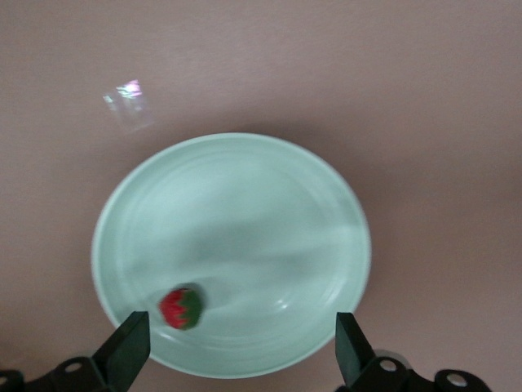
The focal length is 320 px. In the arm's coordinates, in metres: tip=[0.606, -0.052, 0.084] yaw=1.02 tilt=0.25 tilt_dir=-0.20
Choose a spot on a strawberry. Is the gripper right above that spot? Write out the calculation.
Strawberry: at (180, 306)
Where the gripper would land: (240, 246)
Offset right in the picture ≈ -0.045 m
Offset up in the picture ≈ -0.034 m
Picture right, in the arm's axes = (cos(yaw), sin(yaw)) = (cos(1.02), sin(1.02)) = (0.523, 0.852)
Picture up, in the arm's axes = (-sin(yaw), cos(yaw)) = (-0.852, 0.523)
Move = offset right × picture right + offset up × picture up = -0.045 × (0.523, 0.852) + (-0.034) × (-0.852, 0.523) = (0.005, -0.056) m
Goal = tip + move = (0.606, -0.052) + (0.005, -0.056) = (0.611, -0.108) m
Distance to move = √(0.005² + (-0.056)²) = 0.056 m
Lined up (within 0.02 m)? 0.056 ≥ 0.02, so no
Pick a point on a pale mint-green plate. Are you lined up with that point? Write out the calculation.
Pale mint-green plate: at (243, 216)
Where the gripper would land: (240, 246)
Offset right in the picture ≈ 0.003 m
Offset up in the picture ≈ 0.023 m
Picture right, in the arm's axes = (cos(yaw), sin(yaw)) = (cos(1.02), sin(1.02)) = (0.523, 0.852)
Picture up, in the arm's axes = (-sin(yaw), cos(yaw)) = (-0.852, 0.523)
Move = offset right × picture right + offset up × picture up = 0.003 × (0.523, 0.852) + 0.023 × (-0.852, 0.523) = (-0.018, 0.015) m
Goal = tip + move = (0.606, -0.052) + (-0.018, 0.015) = (0.588, -0.037) m
Distance to move = √((-0.018)² + 0.015²) = 0.023 m
Lined up (within 0.02 m)? 0.023 ≥ 0.02, so no
